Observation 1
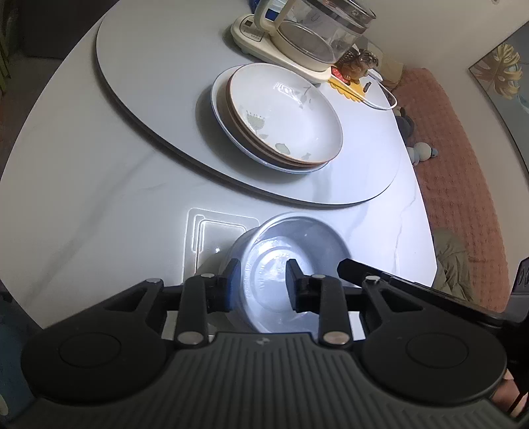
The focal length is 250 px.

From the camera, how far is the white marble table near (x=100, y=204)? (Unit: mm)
232
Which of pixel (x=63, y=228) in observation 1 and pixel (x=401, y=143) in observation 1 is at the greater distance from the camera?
pixel (x=401, y=143) in observation 1
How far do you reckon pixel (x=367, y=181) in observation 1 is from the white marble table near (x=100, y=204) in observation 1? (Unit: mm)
421
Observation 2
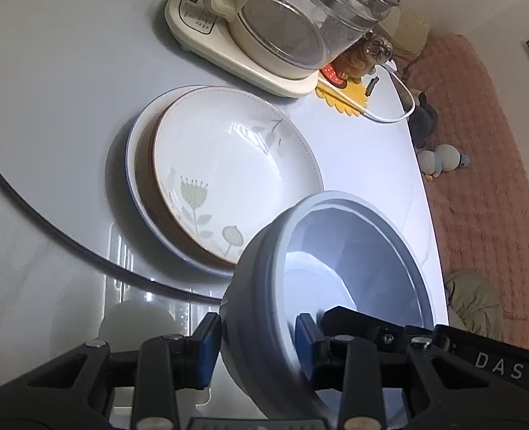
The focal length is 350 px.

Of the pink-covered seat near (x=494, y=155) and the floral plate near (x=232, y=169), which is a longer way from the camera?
pink-covered seat
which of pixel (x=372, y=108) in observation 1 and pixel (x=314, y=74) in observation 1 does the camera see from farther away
pixel (x=372, y=108) in observation 1
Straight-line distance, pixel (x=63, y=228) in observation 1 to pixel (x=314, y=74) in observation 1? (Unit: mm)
473
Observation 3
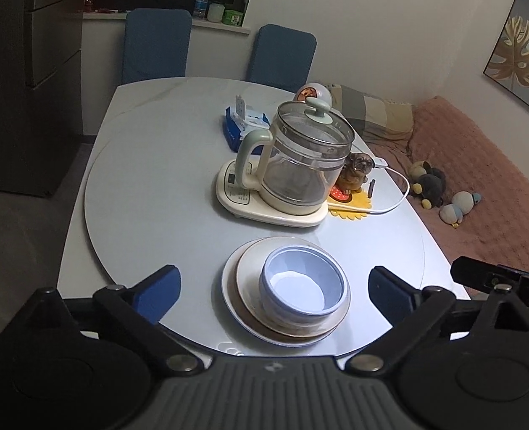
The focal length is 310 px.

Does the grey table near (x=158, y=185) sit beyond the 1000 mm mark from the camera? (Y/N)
N.
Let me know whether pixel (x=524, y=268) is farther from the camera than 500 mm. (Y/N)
Y.
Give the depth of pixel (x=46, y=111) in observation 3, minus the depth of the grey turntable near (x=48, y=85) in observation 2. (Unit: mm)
877
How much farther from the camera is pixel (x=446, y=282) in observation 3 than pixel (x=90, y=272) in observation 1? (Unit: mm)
454
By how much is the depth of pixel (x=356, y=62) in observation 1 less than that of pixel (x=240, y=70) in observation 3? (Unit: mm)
1188
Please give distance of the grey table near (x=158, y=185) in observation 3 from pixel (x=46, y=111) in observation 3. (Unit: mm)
1050
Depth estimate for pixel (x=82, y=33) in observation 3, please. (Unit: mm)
1303
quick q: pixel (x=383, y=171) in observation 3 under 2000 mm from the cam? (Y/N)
Y.
